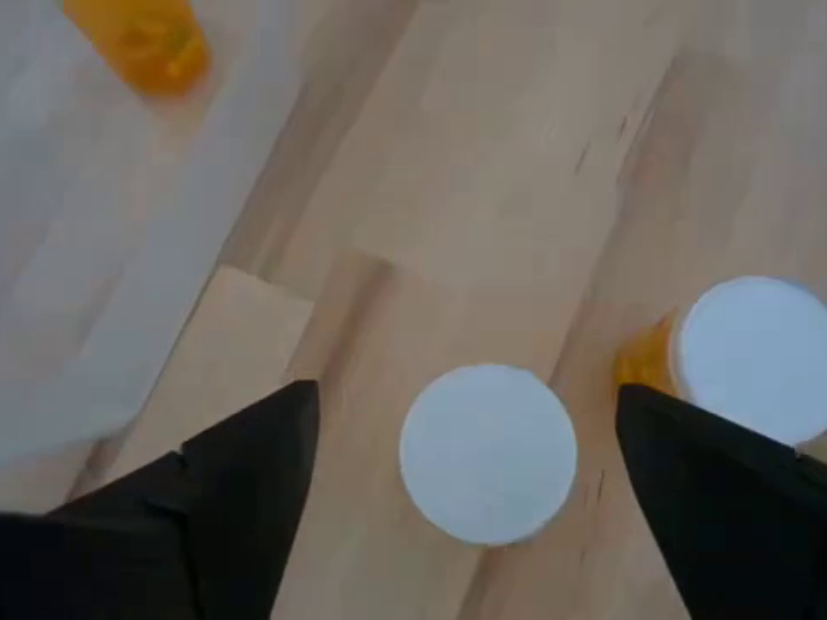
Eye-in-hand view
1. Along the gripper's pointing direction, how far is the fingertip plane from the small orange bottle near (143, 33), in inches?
4.8
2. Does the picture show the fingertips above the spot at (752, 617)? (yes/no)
Yes.
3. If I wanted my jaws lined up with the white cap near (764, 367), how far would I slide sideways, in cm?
right 7.9
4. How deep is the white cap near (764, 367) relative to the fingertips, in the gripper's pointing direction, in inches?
1.4
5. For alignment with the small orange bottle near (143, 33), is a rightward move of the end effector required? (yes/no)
No.
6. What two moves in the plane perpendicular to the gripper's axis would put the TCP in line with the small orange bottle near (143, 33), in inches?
left 4.4 and up 3.2
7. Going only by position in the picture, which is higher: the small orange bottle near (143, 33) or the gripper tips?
The small orange bottle near (143, 33).
